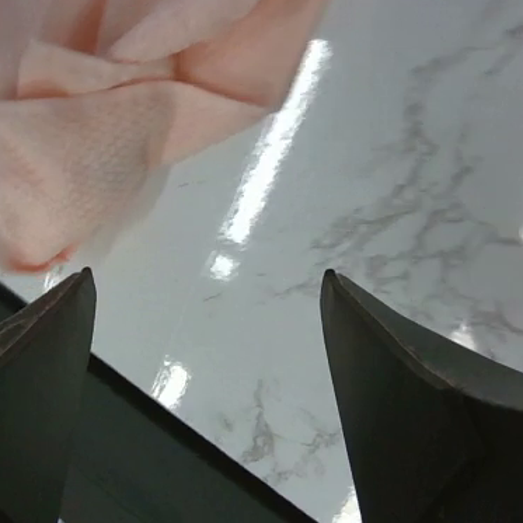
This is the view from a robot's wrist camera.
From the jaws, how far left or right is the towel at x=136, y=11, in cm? Left by 4 cm.
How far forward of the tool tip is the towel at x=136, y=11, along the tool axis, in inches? Roughly 7 in.
